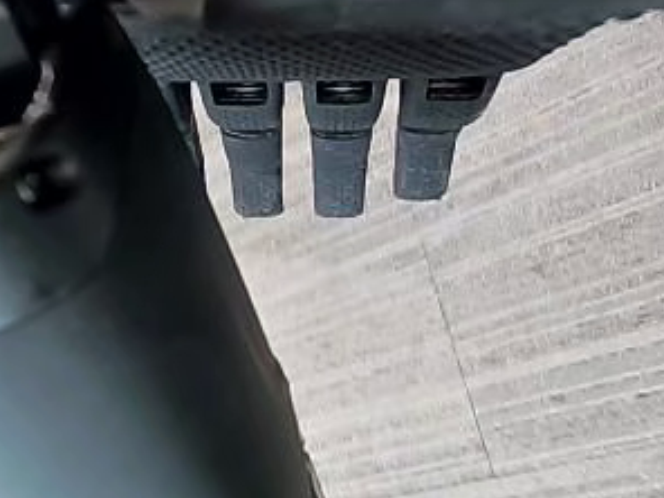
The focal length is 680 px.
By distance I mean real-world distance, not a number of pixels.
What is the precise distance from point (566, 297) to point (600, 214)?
0.080 metres

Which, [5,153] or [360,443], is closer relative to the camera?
[5,153]

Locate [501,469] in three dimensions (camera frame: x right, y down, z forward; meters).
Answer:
(0.157, 0.209, 0.644)

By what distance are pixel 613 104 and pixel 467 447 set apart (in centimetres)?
34.6

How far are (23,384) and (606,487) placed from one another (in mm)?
640

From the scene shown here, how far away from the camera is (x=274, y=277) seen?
0.796m

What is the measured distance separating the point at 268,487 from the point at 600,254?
610 millimetres

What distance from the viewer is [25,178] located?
43mm

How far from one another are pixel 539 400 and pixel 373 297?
0.643 ft

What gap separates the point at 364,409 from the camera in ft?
2.369

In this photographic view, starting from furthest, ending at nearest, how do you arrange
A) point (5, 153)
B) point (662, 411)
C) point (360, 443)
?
point (360, 443) > point (662, 411) > point (5, 153)

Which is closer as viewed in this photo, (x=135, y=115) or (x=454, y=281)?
(x=135, y=115)

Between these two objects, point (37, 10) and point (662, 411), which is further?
point (662, 411)

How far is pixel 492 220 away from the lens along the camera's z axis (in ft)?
2.201

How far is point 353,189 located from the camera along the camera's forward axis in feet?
0.577

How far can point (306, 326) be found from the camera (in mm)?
769

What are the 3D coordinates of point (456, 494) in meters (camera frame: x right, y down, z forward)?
(0.119, 0.240, 0.663)

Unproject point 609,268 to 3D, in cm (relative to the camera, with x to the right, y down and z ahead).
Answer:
(24.2, 1.7, 61.4)

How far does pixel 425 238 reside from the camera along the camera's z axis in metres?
0.706

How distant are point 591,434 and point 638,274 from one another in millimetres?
145

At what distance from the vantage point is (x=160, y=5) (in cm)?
6.4

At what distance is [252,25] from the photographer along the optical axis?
0.228 ft

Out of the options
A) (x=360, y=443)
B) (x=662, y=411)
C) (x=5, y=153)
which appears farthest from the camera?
(x=360, y=443)
